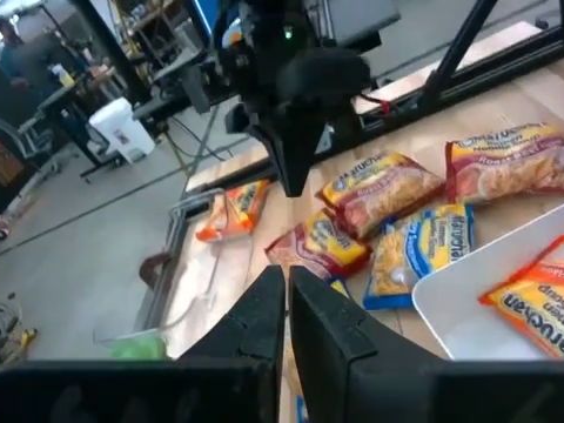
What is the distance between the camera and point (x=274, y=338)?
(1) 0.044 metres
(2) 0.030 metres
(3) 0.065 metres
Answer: (3) 0.065 metres
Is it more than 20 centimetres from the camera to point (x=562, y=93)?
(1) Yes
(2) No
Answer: (1) Yes
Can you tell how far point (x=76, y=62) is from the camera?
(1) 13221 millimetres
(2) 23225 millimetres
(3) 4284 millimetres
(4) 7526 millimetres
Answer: (3) 4284 millimetres
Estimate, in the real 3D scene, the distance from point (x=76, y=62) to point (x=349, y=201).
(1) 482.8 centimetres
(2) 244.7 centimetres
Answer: (1) 482.8 centimetres
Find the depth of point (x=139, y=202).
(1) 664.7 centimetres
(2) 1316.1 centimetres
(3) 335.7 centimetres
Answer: (3) 335.7 centimetres
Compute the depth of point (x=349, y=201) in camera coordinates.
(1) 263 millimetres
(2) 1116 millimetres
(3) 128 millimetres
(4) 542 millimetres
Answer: (4) 542 millimetres
